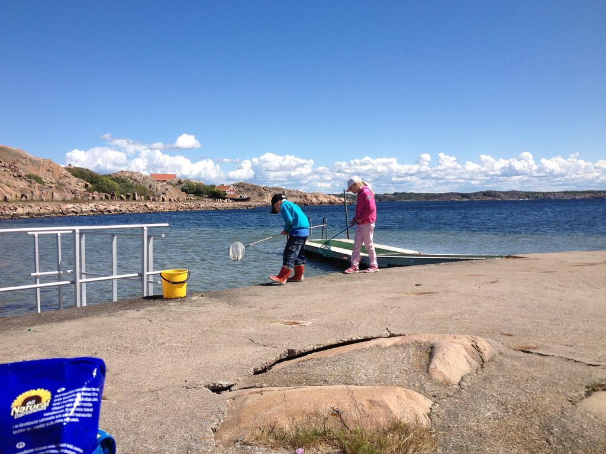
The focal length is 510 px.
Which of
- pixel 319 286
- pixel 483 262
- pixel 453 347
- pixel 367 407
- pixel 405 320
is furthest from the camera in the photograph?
pixel 483 262

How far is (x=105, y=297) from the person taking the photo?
12.3m

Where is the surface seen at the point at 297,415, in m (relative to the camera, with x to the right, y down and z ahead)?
(-0.03, 1.20, 3.27)

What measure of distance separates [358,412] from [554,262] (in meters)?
9.48

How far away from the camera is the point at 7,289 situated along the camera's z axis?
6.80 meters

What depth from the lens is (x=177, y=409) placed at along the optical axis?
11.9 feet

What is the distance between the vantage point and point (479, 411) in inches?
138

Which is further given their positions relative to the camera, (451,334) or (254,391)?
(451,334)

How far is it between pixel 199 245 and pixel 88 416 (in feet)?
83.1

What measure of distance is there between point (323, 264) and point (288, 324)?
13.0m

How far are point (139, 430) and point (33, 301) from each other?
9.91 metres

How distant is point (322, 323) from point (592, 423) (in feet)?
10.4

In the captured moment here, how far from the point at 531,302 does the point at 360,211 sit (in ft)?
14.3

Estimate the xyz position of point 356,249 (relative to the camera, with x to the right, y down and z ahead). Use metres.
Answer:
(1.15, 0.49, 10.98)

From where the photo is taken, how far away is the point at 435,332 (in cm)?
541

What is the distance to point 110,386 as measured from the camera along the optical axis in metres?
4.10

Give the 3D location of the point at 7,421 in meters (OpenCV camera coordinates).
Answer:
(-1.26, 0.83, 2.20)

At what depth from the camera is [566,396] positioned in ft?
12.3

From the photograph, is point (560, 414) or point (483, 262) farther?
point (483, 262)

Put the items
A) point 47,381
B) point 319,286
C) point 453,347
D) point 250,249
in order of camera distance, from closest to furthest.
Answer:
point 47,381 → point 453,347 → point 319,286 → point 250,249

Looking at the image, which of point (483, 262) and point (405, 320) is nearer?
point (405, 320)

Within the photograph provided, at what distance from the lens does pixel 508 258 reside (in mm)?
12641

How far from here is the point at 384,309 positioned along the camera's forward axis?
6656 millimetres
